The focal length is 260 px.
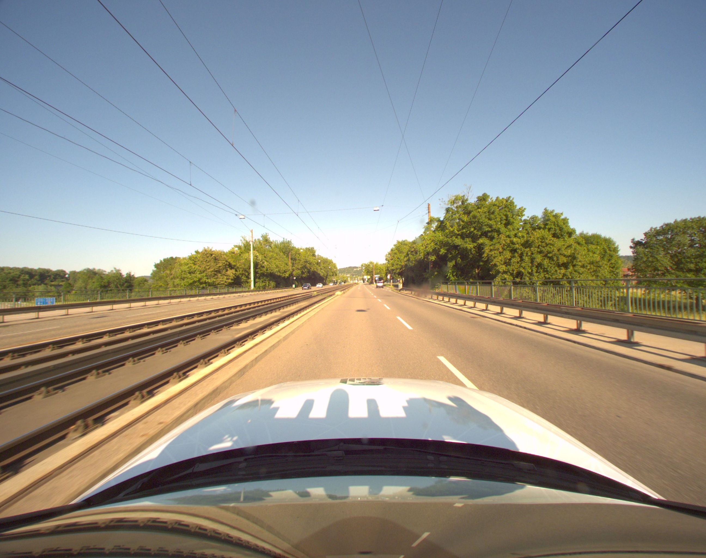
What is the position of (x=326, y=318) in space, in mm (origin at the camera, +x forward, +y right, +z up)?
(10455, -1248, -1621)

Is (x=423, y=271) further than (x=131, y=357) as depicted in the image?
Yes

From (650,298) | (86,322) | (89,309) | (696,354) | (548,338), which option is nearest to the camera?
(696,354)

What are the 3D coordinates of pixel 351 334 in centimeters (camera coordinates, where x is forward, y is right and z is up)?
(734, -17, -158)

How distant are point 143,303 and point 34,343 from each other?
2018 cm

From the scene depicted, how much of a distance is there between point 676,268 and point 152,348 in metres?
66.2

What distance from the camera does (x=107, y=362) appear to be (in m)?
4.62

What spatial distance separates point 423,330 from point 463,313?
512 centimetres

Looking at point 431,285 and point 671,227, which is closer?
point 431,285

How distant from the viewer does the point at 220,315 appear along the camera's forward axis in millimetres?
11430

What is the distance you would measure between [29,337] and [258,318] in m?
6.81

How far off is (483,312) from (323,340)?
26.2 ft

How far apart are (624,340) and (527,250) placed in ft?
55.9

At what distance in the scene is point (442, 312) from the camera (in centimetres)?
1247

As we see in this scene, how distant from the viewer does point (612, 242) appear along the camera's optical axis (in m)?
46.4

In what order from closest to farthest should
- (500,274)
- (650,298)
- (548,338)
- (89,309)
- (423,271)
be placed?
(548,338), (650,298), (89,309), (500,274), (423,271)

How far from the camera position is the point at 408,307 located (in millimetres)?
15057

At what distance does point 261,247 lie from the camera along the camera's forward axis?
7779cm

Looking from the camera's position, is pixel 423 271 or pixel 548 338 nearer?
pixel 548 338

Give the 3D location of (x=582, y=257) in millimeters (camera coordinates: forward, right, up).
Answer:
(21769, 18521, 1626)

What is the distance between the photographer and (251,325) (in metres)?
9.39

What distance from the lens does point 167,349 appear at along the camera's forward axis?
6063mm

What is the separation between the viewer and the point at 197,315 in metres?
12.2
